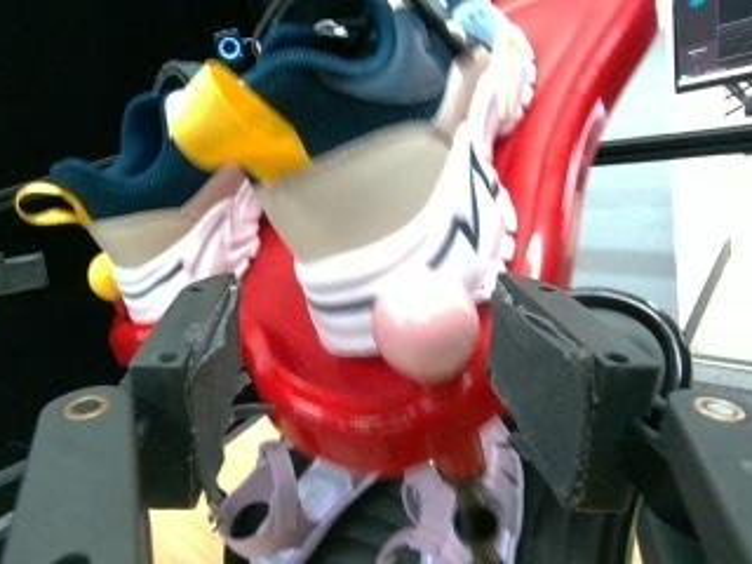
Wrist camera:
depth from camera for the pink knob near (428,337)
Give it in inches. 5.5 in or so.
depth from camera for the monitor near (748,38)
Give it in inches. 46.5 in or so.
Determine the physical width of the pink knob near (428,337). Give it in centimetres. Best guess: 2.9 cm.
